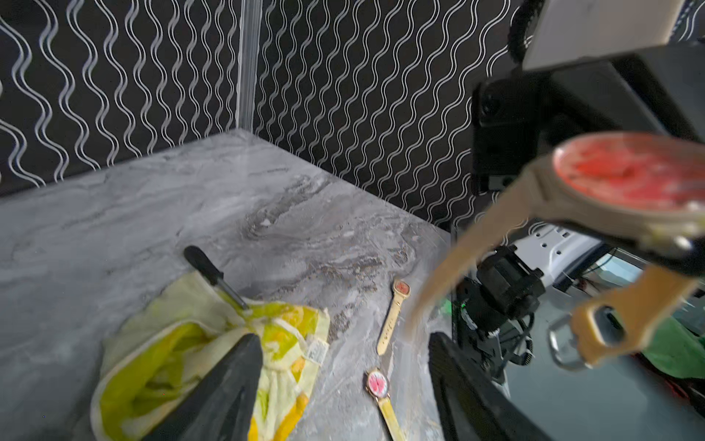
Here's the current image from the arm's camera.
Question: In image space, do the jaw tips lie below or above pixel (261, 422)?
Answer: above

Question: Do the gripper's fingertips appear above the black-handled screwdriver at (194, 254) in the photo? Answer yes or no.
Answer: no

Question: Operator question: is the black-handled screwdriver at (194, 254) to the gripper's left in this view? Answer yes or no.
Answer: yes

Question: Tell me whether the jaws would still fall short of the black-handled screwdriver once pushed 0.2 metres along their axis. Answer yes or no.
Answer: yes

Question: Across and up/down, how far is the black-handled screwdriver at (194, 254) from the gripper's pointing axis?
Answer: 0.236 metres left, then 0.144 metres down

